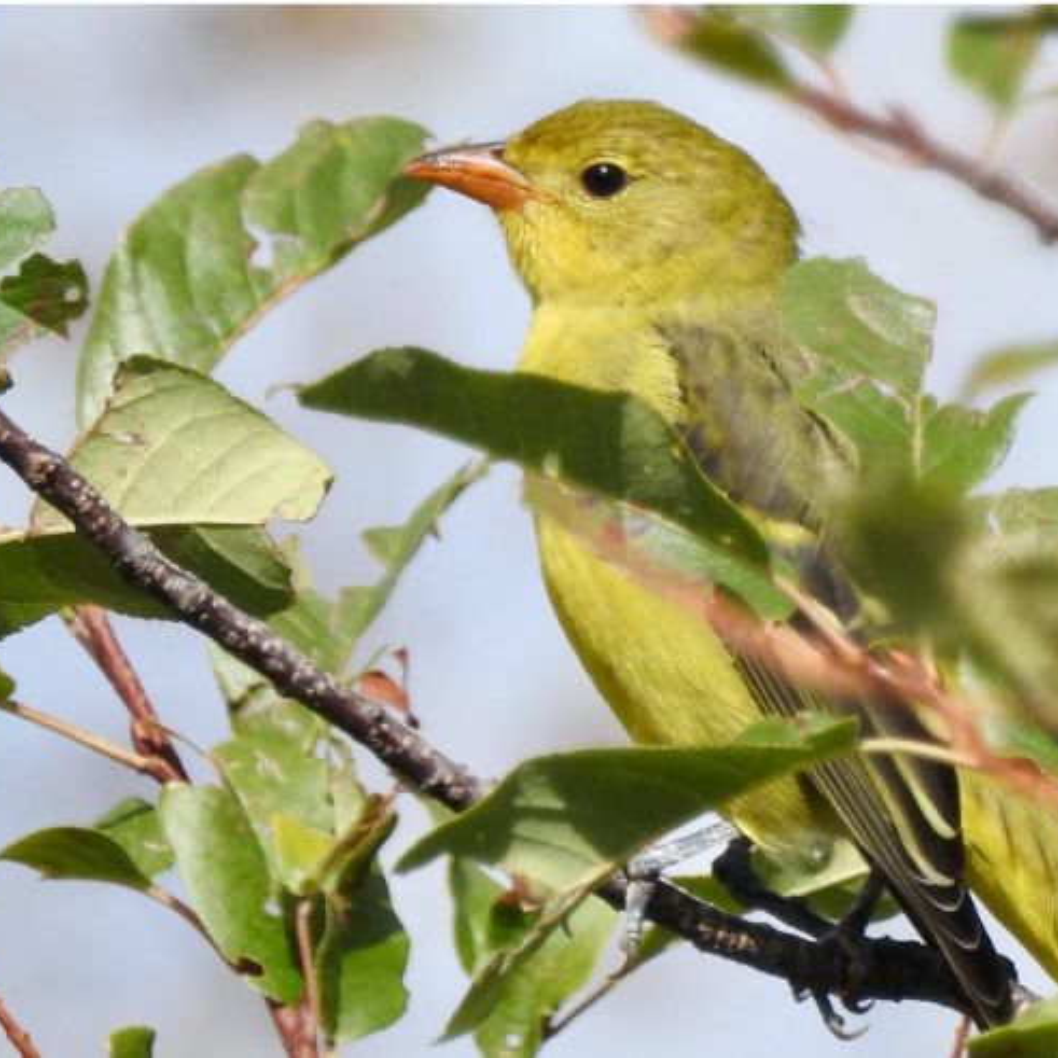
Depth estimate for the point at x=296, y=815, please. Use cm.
Somewhere near 62 cm.
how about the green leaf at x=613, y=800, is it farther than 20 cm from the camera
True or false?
True.
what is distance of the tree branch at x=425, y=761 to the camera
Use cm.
57 cm, roughly.
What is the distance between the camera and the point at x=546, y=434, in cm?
Its depth is about 43 cm.
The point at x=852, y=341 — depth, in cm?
50 cm.
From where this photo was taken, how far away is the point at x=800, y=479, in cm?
I'd say 85 cm.
